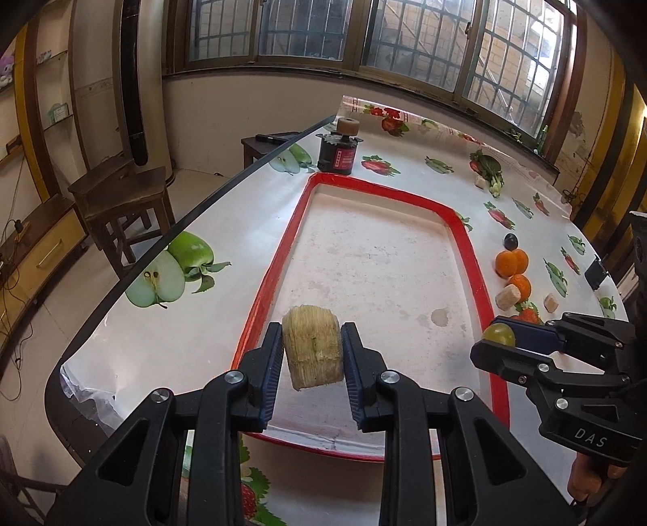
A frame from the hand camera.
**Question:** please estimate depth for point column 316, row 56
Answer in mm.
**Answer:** 1142 mm.

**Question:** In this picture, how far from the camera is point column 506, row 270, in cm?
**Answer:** 25.1 cm.

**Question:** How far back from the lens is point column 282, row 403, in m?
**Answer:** 0.148 m.

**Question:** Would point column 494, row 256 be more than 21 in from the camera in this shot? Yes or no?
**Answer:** No.

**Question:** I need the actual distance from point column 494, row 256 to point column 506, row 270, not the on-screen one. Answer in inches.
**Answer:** 1.9 in.

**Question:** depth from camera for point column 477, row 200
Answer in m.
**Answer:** 0.412 m.

